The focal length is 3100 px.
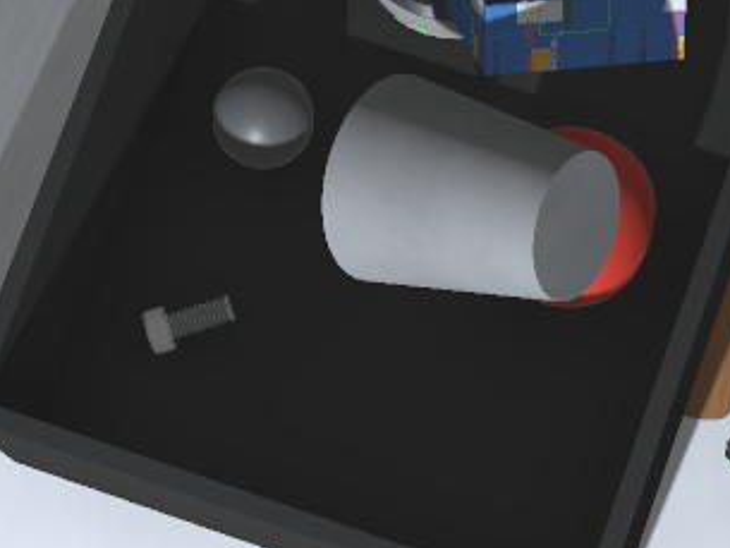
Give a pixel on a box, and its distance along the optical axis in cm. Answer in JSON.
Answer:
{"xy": [563, 13], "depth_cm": 122.7}

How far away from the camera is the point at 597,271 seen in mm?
1201

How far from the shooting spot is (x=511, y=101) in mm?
1322

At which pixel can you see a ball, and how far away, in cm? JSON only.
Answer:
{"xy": [264, 118], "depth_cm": 128.7}

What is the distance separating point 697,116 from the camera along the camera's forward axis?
131.4cm

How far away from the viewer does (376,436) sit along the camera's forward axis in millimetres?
1297

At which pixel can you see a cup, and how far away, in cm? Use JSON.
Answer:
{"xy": [465, 197], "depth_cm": 117.2}

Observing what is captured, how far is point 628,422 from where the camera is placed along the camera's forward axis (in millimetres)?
1288

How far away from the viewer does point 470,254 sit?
1177mm

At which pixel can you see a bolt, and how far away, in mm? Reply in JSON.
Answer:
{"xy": [183, 321], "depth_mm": 1302}
